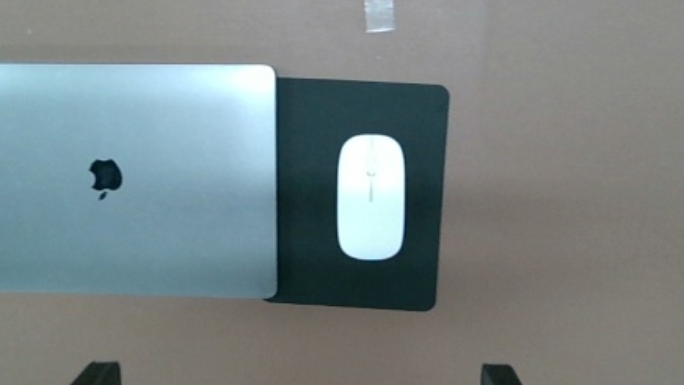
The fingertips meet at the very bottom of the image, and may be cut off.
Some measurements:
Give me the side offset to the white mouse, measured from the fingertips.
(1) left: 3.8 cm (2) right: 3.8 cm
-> 2
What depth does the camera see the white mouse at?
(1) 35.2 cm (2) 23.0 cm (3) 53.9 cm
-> 3
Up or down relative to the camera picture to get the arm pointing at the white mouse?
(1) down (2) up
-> 2
